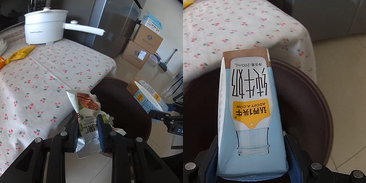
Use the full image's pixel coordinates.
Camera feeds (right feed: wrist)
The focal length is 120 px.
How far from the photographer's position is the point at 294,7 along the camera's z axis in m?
0.44

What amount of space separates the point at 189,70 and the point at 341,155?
0.51 meters

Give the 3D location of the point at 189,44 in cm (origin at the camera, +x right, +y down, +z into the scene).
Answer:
(-16.4, -9.7, 23.0)

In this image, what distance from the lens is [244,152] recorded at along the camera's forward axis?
0.266ft

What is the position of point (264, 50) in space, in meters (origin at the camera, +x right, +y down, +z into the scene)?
(-0.008, -0.037, 0.124)

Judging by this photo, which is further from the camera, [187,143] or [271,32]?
[271,32]

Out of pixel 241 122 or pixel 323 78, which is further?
pixel 323 78

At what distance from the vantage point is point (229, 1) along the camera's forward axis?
350 millimetres

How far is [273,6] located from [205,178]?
1.326 feet

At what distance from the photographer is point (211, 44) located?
0.758 feet

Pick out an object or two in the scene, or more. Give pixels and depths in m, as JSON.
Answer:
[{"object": "bin", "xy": [314, 104], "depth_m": 0.240}, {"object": "light blue milk carton", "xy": [251, 113], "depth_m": 0.094}]

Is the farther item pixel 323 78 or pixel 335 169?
pixel 323 78

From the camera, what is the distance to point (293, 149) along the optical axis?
0.09 meters

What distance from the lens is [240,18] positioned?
0.29m

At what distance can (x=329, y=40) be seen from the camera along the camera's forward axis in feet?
2.34

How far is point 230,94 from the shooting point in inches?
3.90

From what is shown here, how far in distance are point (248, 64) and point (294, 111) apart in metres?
0.21

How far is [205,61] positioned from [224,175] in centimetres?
18.8
